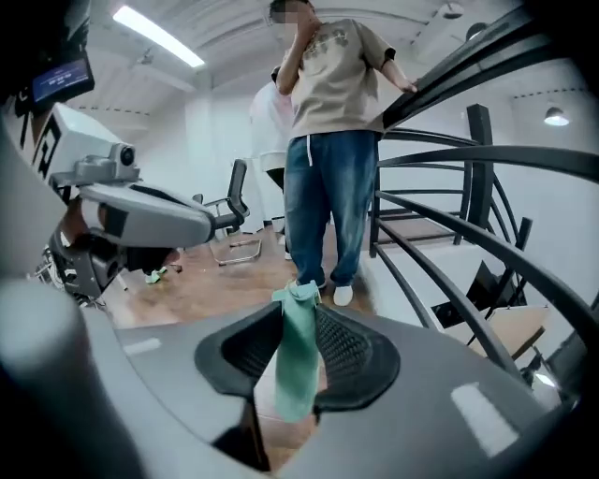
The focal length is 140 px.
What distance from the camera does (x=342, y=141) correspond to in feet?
1.532

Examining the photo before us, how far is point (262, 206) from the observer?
7.680 ft

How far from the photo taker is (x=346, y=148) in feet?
1.551

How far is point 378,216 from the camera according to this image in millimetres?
841

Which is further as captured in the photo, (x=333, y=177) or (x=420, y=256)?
(x=333, y=177)

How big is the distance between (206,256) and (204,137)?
2021 mm

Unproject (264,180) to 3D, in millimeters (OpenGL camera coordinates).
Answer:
(-576, 912, -2161)

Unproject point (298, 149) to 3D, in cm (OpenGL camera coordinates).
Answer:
(-0.9, 36.4, -53.6)

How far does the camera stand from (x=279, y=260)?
1.285m

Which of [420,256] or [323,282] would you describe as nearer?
[420,256]

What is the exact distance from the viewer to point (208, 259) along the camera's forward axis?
1472 mm

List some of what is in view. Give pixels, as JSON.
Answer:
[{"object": "green grip", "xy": [298, 366]}]

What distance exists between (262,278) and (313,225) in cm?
65.8

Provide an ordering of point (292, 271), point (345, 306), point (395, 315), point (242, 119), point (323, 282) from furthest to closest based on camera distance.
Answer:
point (242, 119), point (292, 271), point (323, 282), point (345, 306), point (395, 315)

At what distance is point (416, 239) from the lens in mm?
885

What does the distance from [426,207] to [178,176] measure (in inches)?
130.01

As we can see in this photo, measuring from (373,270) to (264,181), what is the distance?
79.87 inches

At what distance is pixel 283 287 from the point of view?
0.948 meters
